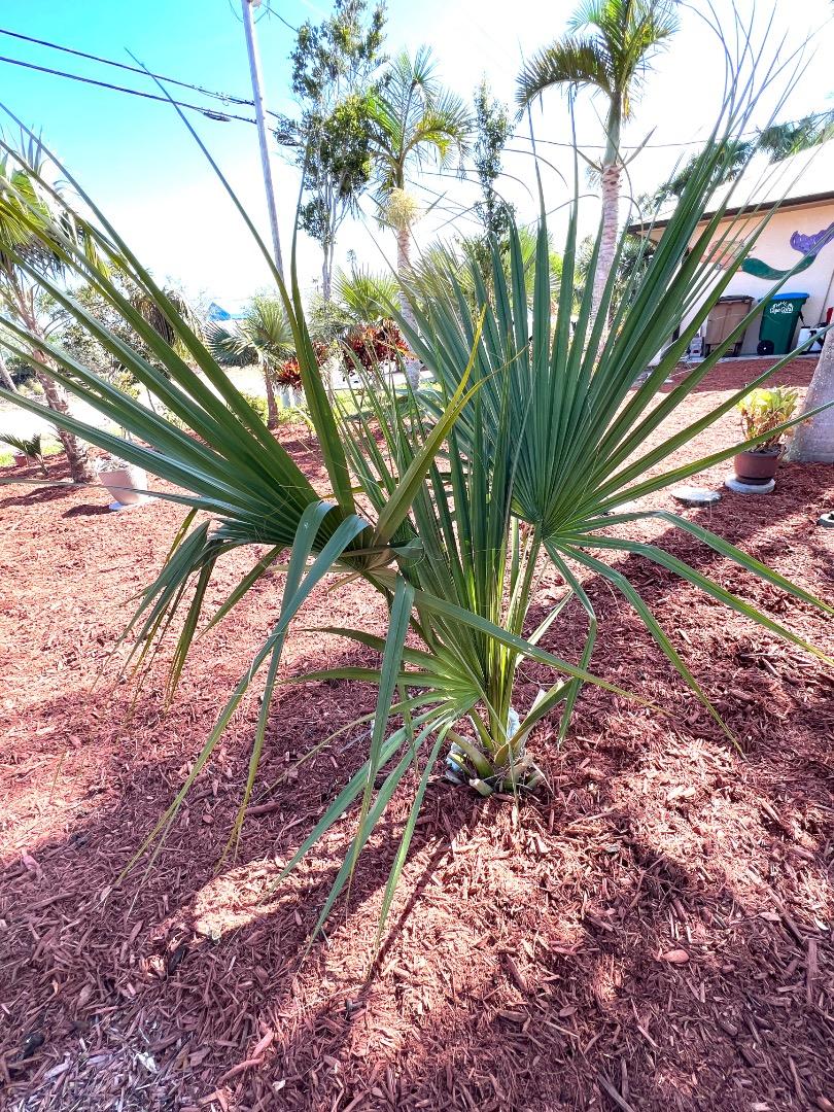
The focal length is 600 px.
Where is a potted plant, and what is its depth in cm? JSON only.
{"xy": [760, 424], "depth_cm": 362.8}
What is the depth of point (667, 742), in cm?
214.8
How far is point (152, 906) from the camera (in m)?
1.90
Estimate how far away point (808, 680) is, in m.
2.28
